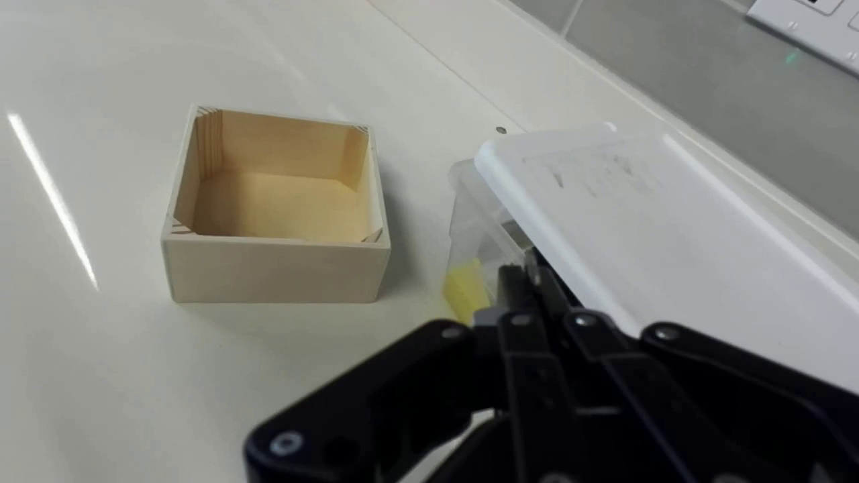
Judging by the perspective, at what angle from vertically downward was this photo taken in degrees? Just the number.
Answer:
45
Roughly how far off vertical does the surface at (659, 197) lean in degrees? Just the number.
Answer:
89
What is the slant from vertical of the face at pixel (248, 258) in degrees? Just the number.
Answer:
1
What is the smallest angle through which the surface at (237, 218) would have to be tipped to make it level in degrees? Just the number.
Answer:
2
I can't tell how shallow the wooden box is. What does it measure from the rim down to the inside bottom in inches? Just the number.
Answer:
2.3
